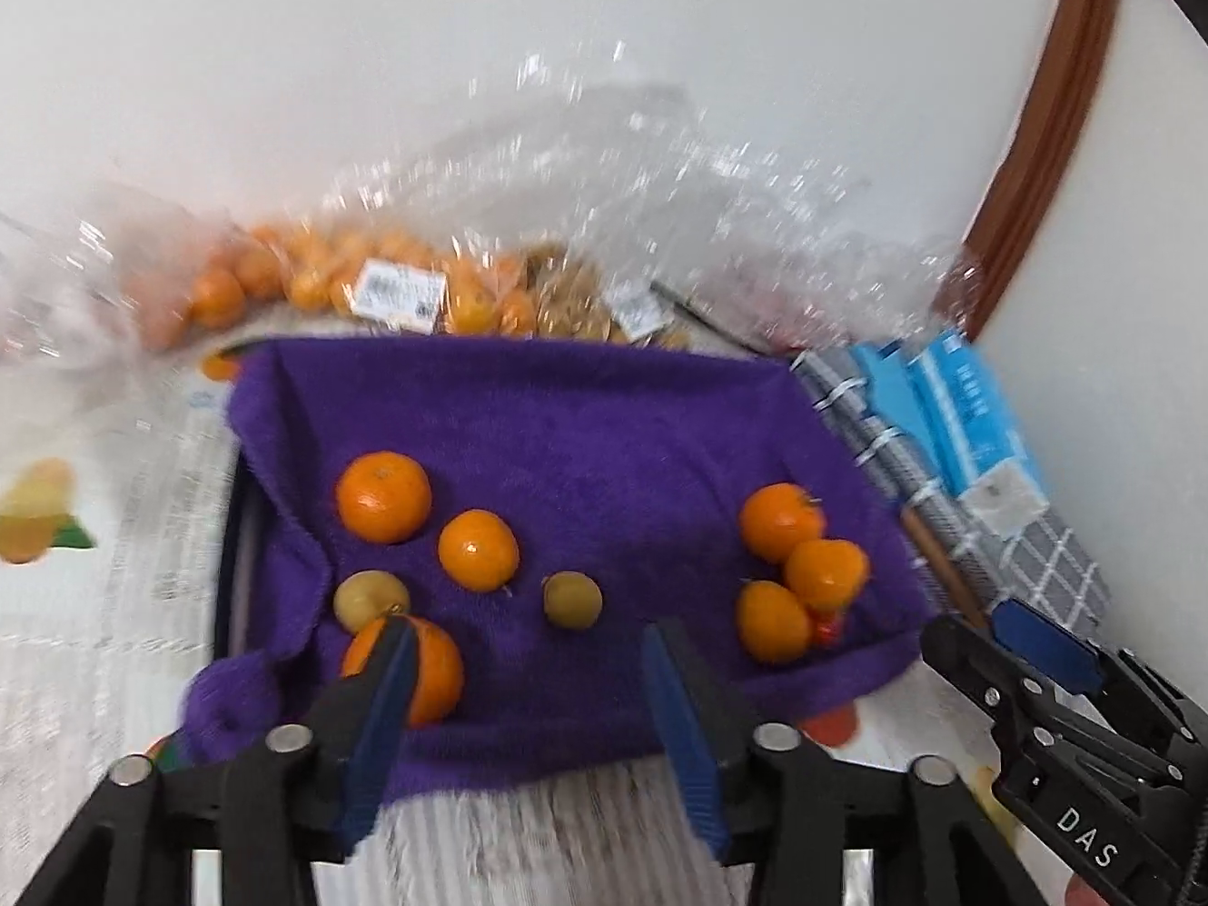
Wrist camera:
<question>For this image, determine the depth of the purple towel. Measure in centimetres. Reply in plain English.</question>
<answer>Estimated at 30.9 centimeters.</answer>
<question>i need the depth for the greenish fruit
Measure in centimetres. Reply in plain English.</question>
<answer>The depth is 22.1 centimeters.</answer>
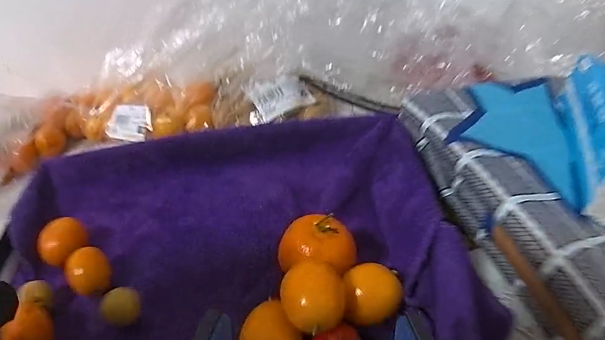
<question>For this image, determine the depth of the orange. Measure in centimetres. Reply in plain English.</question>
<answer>Estimated at 17.9 centimeters.</answer>
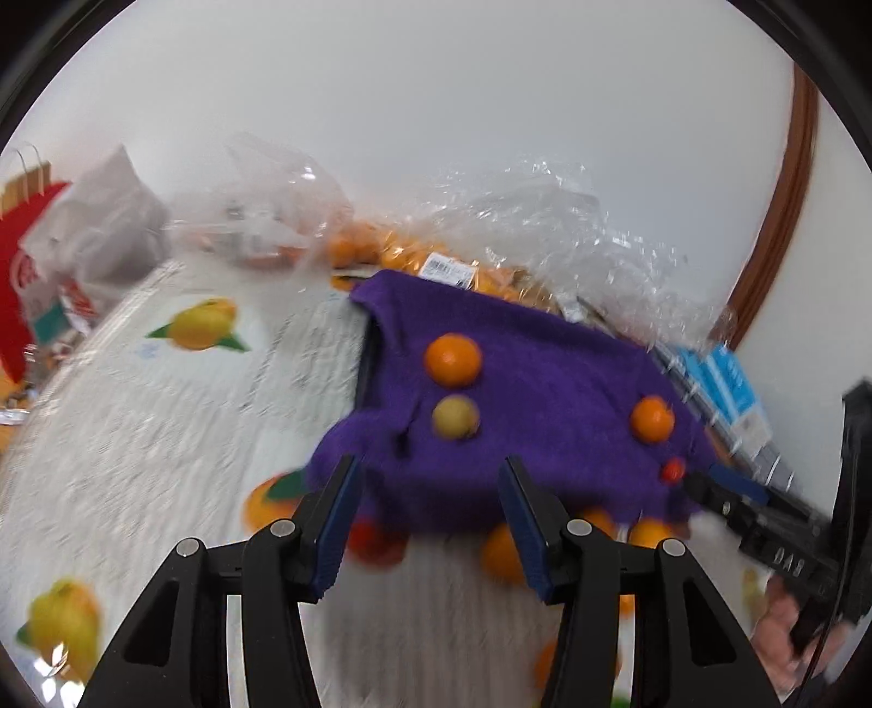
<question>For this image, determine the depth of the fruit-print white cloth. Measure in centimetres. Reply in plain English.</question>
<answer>Estimated at 15.5 centimeters.</answer>
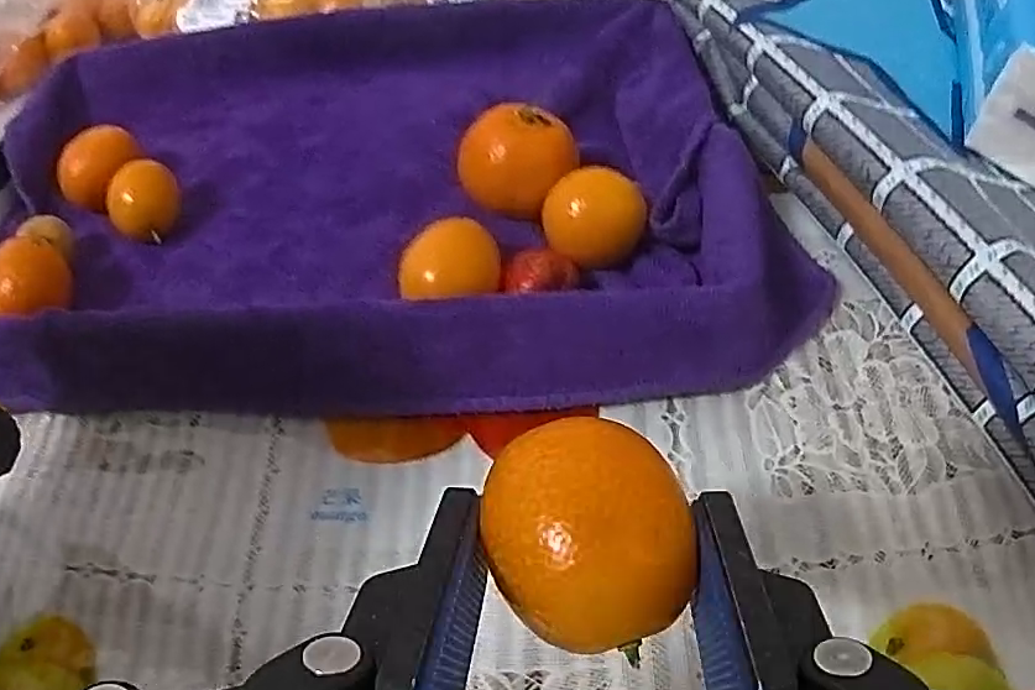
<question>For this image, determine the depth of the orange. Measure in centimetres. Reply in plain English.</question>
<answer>Estimated at 10.4 centimeters.</answer>
